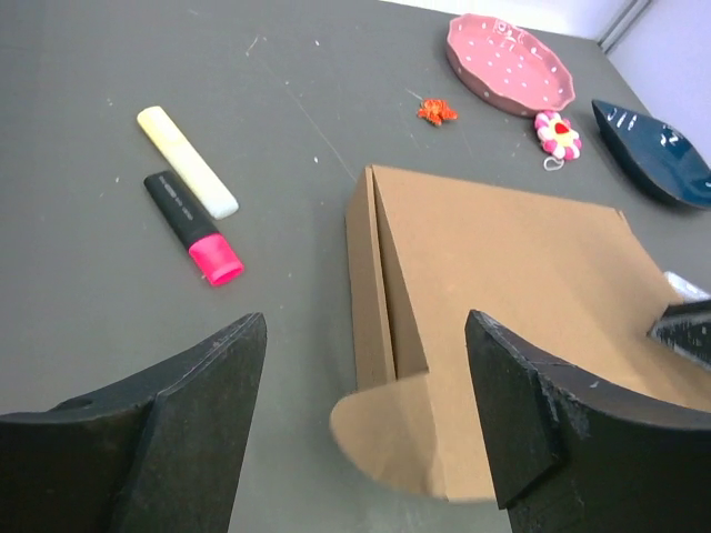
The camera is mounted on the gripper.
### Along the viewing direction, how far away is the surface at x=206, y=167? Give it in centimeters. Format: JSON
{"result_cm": 35.1}

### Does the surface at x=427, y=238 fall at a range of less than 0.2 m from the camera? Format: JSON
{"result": false}

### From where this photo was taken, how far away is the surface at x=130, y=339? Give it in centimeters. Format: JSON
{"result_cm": 27.9}

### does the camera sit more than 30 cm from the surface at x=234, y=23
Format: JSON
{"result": true}

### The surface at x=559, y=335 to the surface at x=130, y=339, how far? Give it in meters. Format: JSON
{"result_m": 0.274}

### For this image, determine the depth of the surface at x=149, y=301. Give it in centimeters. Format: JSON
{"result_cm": 29.5}

